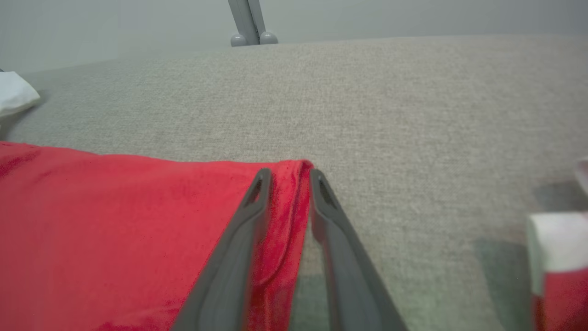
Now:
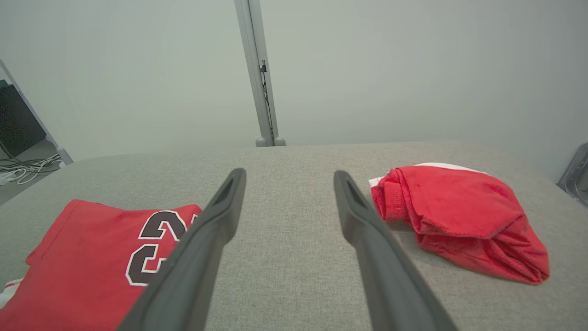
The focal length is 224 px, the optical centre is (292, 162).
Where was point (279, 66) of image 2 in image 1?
out of view
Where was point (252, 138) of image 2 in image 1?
[223, 35]
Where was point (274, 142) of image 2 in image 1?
[260, 40]
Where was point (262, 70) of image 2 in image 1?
out of view
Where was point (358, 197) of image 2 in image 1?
on the gripper
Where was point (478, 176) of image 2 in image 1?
out of view
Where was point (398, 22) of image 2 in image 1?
out of view
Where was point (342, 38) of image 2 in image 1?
out of view
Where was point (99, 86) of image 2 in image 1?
out of view
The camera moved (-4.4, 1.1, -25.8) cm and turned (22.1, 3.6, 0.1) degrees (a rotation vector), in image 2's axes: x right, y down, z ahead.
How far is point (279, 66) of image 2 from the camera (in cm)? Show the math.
Match in image 1: out of view, so can't triangulate
Estimated depth ≈ 66.9 cm
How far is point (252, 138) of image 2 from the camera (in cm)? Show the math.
Match in image 1: (223, 35)
Lens distortion: small
Without the rotation = (223, 35) rotated by (-22.1, -3.6, -0.1) degrees = (217, 131)
Parallax in x = 217 − 252 = -35 px
Pixels from centre = 217 − 292 = -75 px
Depth = (focal length × move right − pixels from centre × move ahead) / parallax = (224 × (-4.4) − (-75) × (-25.8)) / (-35) = (-985.6 − 1935) / (-35) = -2920.6 / (-35) = 83.4 cm
